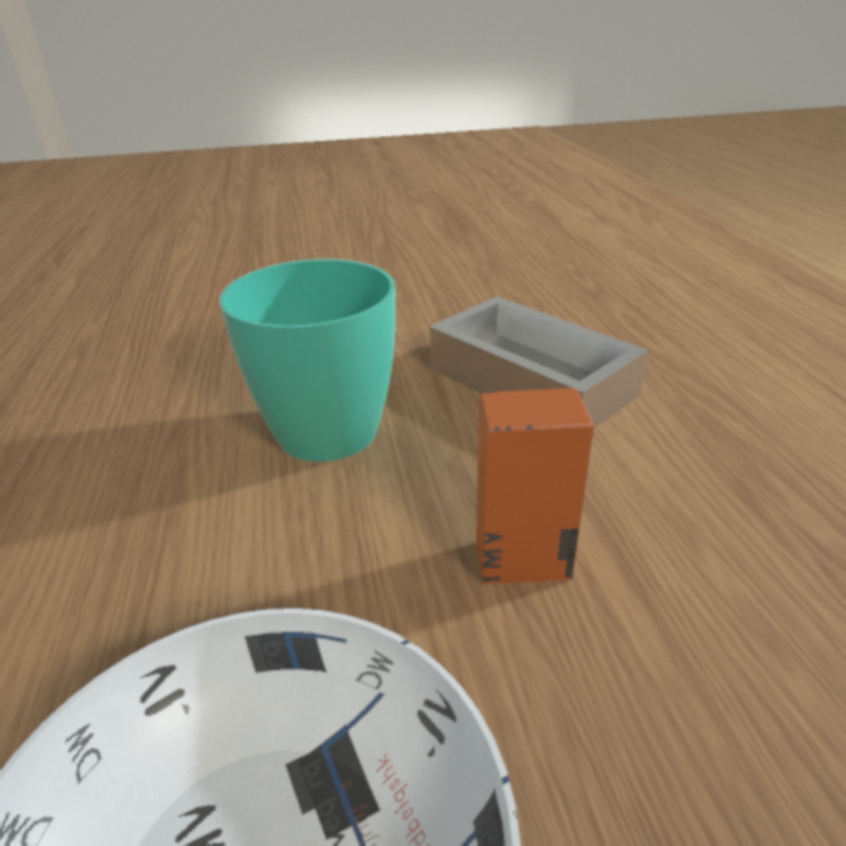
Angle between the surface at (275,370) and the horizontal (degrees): 85
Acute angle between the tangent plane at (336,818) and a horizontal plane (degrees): 0
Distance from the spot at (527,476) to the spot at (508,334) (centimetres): 21.9
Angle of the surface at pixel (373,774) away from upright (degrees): 58
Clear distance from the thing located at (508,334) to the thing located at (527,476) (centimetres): 7.9
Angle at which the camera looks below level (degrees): 34
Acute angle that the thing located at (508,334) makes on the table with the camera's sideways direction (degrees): 46
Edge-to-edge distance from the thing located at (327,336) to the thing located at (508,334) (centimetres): 5.4
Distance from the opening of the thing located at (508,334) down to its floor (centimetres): 2.3
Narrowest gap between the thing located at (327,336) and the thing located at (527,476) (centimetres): 7.8
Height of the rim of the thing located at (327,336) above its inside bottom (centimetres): 8.3
